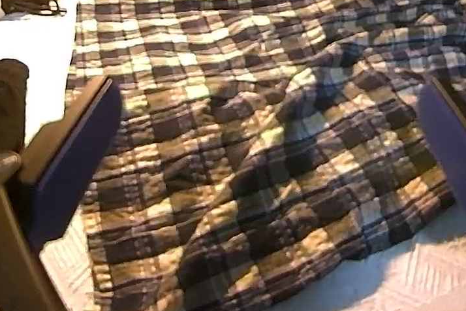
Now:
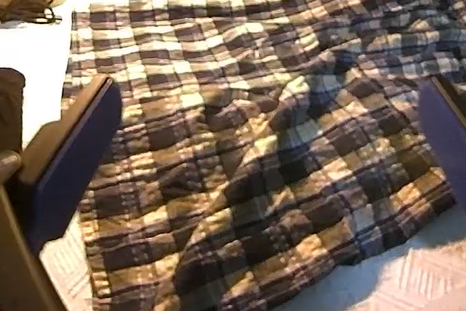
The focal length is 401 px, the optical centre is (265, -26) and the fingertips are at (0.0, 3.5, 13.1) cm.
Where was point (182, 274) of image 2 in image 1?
[185, 267]
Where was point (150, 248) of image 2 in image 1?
[153, 241]
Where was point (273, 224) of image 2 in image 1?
[279, 217]
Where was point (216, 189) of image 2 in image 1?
[221, 182]
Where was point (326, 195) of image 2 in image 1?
[332, 188]
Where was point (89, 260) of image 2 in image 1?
[91, 253]
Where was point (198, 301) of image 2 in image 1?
[201, 295]
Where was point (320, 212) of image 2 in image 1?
[326, 205]
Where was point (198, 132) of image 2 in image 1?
[204, 124]
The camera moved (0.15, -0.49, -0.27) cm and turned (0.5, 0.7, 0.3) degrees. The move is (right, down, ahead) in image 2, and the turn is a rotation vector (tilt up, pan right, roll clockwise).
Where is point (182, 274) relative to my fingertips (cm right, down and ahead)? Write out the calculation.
Same point in image 1: (185, 267)
Lens distortion: too large to triangulate
Estimated depth: about 17.1 cm
Right of the camera: about -4.6 cm
Down from the camera: about 16.5 cm
From the fingertips = (right, down, depth) - fingertips = (-4.6, 16.5, 17.1) - (0.0, 3.5, 13.1) = (-4.6, 13.0, 4.0) cm
Between the fingers? no
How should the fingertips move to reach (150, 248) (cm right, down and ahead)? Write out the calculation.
Same point in image 1: (153, 241)
Lens distortion: too large to triangulate
Estimated depth: about 19.8 cm
Right of the camera: about -7.1 cm
Down from the camera: about 17.0 cm
From the fingertips = (right, down, depth) - fingertips = (-7.1, 17.0, 19.8) - (0.0, 3.5, 13.1) = (-7.1, 13.5, 6.7) cm
Between the fingers? no
